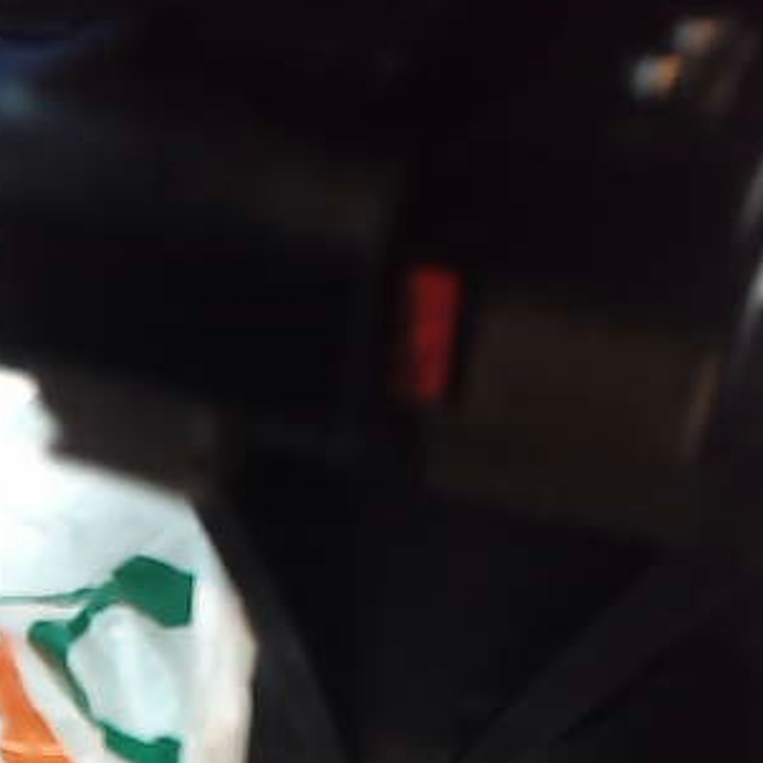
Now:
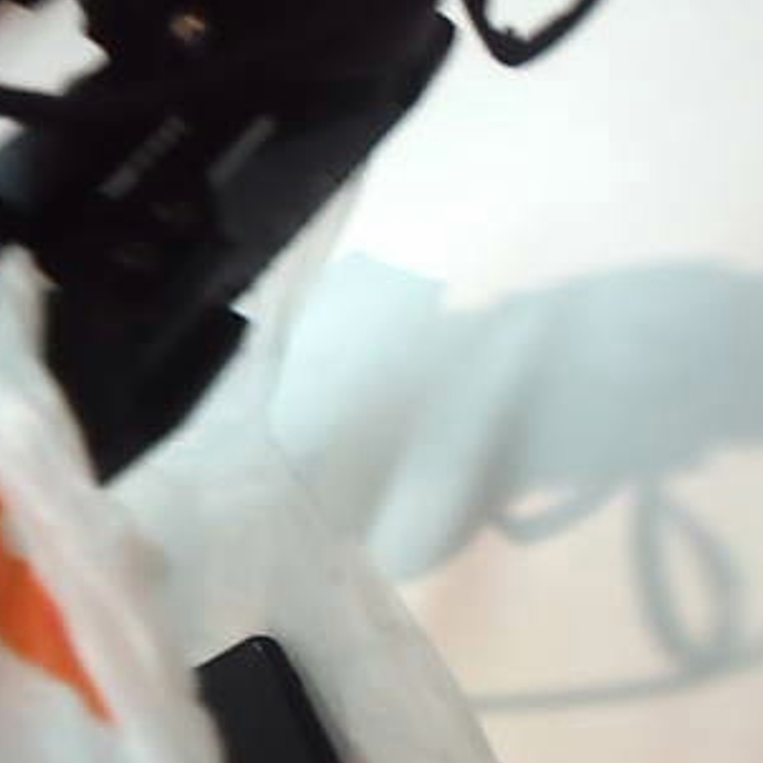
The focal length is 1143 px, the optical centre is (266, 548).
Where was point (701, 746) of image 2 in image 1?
out of view
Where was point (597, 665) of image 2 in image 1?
out of view
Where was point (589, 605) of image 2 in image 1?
out of view
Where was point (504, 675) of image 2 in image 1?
out of view
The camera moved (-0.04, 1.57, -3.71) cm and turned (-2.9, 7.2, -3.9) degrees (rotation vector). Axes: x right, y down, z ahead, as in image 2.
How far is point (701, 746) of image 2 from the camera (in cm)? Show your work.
Match in image 1: out of view, so can't triangulate
Depth by eye ≈ 28.0 cm
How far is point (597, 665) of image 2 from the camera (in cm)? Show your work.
Match in image 1: out of view, so can't triangulate
Depth by eye ≈ 29.8 cm
